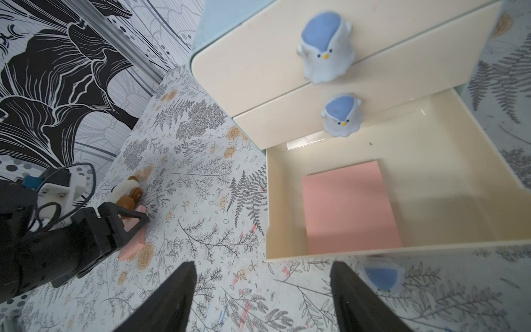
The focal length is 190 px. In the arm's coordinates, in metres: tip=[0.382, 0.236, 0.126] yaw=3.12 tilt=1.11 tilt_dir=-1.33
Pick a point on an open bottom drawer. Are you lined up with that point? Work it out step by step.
Open bottom drawer: pixel (448, 184)
Going straight down, the gripper lands at: (317, 284)
Gap right in the picture ≈ 0.125 m
Gap up in the picture ≈ 0.068 m
Picture right, in the arm's axes = (cos(yaw), sin(yaw)) = (cos(3.12), sin(3.12)) = (-1.000, 0.022)
Picture up, in the arm's axes = (-sin(yaw), cos(yaw)) = (-0.022, -1.000)
Move = gap right · picture right + gap up · picture up = 0.125 · (-1.000, 0.022) + 0.068 · (-0.022, -1.000) = (-0.126, -0.065) m
New position = tip + move = (0.382, 0.236) + (-0.126, -0.065) = (0.256, 0.171) m
Length of the move = √((-0.126)² + (-0.065)²) = 0.142 m
Lined up (within 0.02 m)? 0.142 ≥ 0.02, so no
